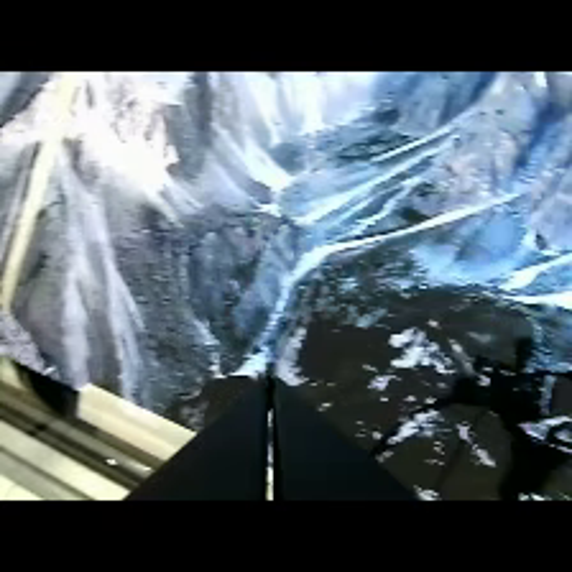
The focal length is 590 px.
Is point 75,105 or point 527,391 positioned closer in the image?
point 527,391

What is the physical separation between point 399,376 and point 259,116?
0.266 metres

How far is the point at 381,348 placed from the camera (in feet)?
1.618

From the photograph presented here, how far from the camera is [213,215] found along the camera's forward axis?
55.6 centimetres

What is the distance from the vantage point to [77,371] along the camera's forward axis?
2.006 feet

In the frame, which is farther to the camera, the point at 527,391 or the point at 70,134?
the point at 70,134

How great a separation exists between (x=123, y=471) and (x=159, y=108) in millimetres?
370

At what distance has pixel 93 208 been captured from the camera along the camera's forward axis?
610 mm

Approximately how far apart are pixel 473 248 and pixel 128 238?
12.86 inches

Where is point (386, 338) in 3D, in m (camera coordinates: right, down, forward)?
(0.116, 0.018, 0.492)

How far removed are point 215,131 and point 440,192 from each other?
0.216 metres

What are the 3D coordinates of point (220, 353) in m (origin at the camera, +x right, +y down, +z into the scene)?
(-0.027, 0.034, 0.550)

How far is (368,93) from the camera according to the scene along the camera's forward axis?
50.0 cm

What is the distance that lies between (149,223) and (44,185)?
0.142m

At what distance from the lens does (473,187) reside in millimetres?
468

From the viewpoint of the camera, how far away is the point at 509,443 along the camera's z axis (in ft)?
1.488

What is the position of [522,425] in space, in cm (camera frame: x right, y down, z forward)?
(20.9, 8.3, 45.0)

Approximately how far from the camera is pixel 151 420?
22.92 inches

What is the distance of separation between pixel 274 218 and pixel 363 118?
0.375 ft

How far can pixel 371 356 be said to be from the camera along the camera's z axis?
19.54 inches
